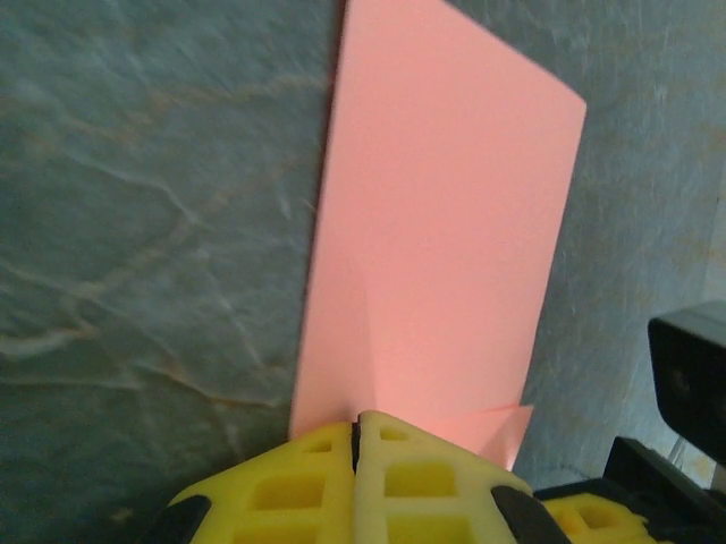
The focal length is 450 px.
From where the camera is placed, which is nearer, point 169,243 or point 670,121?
point 169,243

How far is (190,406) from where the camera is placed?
69mm

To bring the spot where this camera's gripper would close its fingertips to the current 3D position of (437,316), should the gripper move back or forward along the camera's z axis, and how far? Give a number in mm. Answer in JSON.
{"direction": "forward", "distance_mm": 21}

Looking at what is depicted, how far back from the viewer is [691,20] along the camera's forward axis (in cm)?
28.1

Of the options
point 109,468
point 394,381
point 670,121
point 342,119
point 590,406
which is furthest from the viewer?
point 670,121

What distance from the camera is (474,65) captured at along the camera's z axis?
11.3cm

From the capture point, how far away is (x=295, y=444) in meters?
0.077

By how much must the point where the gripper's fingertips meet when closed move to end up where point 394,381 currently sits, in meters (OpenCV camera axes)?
(0.007, -0.009, 0.012)

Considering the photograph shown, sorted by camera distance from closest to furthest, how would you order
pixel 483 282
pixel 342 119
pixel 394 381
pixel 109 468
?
1. pixel 109 468
2. pixel 342 119
3. pixel 394 381
4. pixel 483 282

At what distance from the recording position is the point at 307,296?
8.3 cm

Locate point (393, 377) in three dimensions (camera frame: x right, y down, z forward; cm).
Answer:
(0.8, 2.5, 10.5)

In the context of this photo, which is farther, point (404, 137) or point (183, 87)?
point (404, 137)

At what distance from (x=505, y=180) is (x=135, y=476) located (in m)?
0.117

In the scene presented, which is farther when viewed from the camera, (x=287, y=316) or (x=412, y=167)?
(x=412, y=167)

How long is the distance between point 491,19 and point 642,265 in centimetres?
22.4

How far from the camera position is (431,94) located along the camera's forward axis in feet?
0.333

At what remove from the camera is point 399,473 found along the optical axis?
7.0cm

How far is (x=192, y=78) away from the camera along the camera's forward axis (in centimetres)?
6.2

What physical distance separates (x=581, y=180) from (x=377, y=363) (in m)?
0.129

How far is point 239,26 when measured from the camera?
0.066 m

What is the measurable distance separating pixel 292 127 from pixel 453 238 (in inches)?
2.22

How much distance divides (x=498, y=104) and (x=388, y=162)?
0.050 m

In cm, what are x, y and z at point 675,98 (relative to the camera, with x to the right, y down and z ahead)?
(20.0, -11.0, 27.8)

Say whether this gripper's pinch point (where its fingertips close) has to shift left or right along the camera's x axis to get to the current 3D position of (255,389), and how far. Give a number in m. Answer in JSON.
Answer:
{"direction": "left", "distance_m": 0.019}

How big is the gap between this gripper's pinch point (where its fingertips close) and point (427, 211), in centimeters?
5.3

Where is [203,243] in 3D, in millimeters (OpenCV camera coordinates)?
(-23, -4, 67)

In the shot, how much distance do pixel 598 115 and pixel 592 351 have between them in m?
0.114
